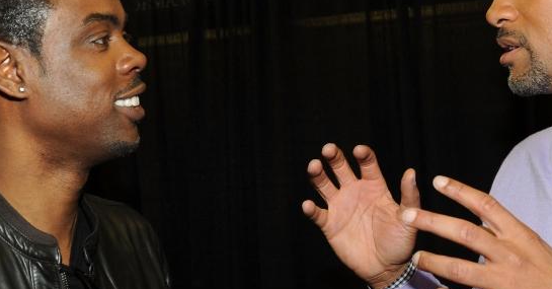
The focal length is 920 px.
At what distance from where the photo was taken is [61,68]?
1579mm

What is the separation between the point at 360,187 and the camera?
1536 millimetres

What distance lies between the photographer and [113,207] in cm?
183

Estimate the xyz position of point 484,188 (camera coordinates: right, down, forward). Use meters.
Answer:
(0.84, 0.18, 3.65)

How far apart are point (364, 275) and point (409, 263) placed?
0.27 feet

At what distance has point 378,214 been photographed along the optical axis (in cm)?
150

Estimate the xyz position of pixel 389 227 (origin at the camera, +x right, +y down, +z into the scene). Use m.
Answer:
(0.18, 0.13, 1.47)

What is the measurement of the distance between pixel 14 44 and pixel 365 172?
618 millimetres

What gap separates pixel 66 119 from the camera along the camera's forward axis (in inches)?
61.9

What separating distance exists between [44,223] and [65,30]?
12.8 inches

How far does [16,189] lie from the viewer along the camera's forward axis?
1573 mm

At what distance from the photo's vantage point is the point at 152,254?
71.2 inches

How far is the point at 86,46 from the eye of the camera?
1.60m

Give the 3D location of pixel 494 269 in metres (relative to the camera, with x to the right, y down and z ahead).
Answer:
(0.25, 0.15, 1.05)

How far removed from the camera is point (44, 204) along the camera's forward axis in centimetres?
158
